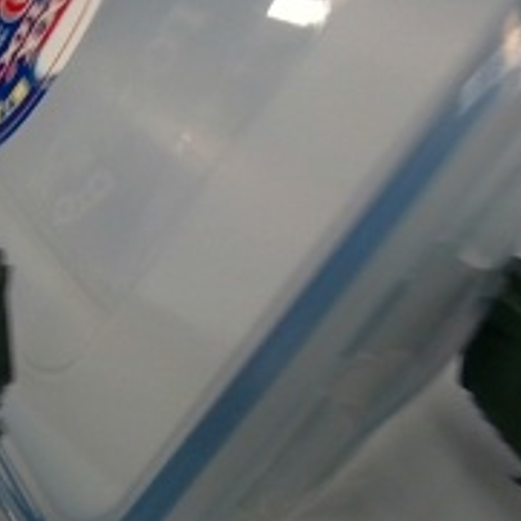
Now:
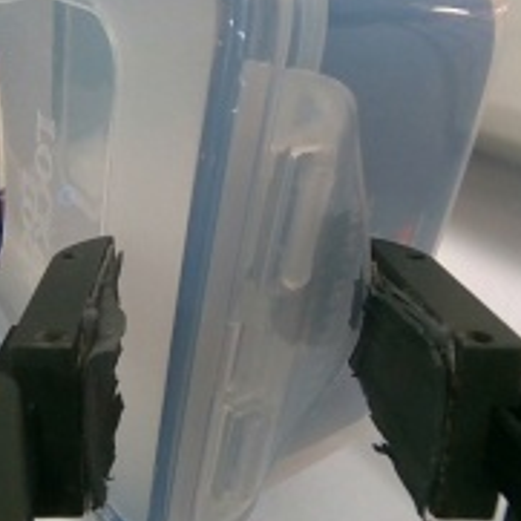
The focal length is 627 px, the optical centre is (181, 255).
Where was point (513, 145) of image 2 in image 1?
out of view
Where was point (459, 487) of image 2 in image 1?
on the gripper
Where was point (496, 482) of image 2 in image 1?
on the gripper
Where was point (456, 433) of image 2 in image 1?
on the gripper
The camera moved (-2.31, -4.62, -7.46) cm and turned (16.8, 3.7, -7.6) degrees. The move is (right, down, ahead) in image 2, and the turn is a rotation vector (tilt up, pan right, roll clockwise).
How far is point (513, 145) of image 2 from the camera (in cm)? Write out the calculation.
Same point in image 1: out of view, so can't triangulate
Depth by eye ≈ 27.2 cm
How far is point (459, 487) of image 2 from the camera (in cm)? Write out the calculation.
Same point in image 1: it moves with the camera, so can't triangulate
Depth by eye ≈ 7.8 cm
